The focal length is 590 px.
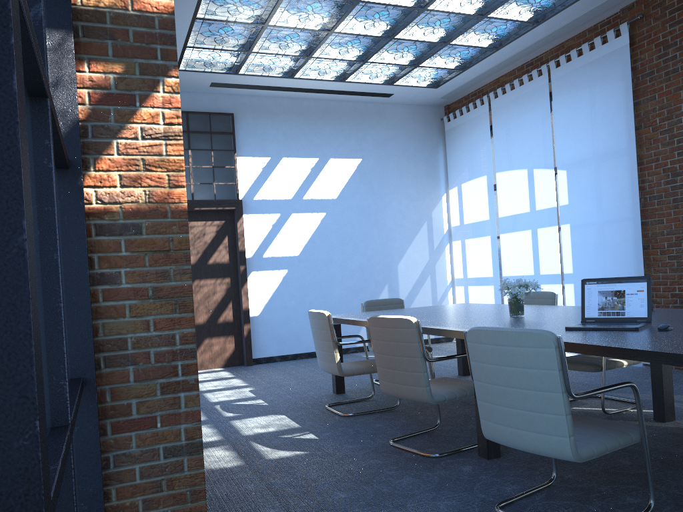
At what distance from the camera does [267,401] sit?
595cm

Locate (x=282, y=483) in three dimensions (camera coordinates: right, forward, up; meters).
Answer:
(-0.35, 3.51, -1.21)

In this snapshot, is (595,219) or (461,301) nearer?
(595,219)

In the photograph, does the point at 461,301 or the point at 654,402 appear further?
the point at 461,301

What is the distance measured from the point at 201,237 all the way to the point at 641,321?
21.2 feet

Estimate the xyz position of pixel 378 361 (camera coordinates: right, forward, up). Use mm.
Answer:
(257, 4105, -570)

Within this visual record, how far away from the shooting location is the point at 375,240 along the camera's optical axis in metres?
9.52

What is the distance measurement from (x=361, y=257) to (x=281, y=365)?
2197 millimetres

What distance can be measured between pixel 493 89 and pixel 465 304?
12.9ft

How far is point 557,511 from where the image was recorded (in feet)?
9.34

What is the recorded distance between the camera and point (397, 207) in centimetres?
968

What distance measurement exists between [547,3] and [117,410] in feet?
20.3

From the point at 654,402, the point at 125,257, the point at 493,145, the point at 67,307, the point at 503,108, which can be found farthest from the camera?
the point at 493,145

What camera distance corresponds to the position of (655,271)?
21.0ft

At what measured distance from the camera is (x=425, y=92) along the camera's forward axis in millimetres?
9209

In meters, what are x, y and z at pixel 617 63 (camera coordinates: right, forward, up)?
(3.09, 6.61, 2.42)

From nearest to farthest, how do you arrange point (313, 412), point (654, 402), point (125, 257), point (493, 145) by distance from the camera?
point (125, 257)
point (654, 402)
point (313, 412)
point (493, 145)

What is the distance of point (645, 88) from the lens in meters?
6.39

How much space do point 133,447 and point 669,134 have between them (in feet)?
20.0

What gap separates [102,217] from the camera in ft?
7.75

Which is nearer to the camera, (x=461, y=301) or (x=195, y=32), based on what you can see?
(x=195, y=32)

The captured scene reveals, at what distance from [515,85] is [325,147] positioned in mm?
2926

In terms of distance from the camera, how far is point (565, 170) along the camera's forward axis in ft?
24.4
